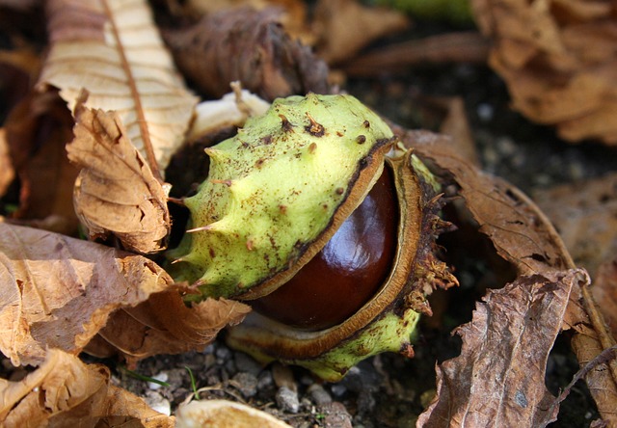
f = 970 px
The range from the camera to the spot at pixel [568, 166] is 0.278 m.
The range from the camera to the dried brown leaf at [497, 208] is 0.207 m.
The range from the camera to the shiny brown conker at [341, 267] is 0.183 m.
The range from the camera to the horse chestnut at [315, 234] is 0.177 m.
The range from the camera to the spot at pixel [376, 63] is 0.295 m.
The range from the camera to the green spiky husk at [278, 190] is 0.176 m.
